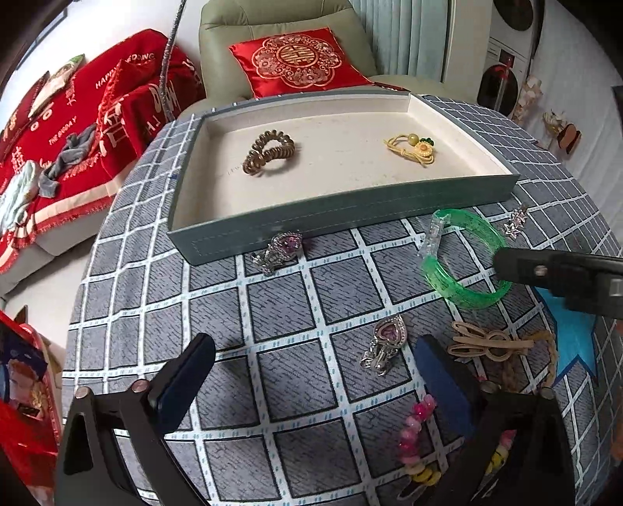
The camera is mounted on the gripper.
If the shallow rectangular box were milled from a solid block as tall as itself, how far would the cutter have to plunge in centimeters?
3.0
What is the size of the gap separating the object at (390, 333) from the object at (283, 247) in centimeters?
6.3
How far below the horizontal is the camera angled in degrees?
54
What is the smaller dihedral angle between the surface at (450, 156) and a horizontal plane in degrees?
1
